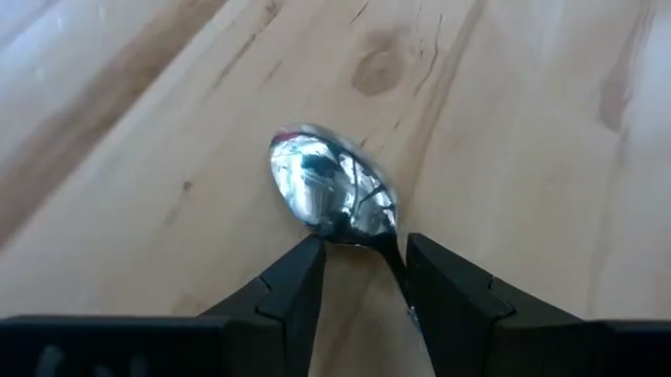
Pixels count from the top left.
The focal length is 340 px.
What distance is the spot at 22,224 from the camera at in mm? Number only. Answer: 90
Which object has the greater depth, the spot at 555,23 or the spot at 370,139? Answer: spot at 555,23
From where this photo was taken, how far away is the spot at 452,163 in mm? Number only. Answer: 122
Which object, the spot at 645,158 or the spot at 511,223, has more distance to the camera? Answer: spot at 645,158
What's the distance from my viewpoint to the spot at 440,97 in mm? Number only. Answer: 129
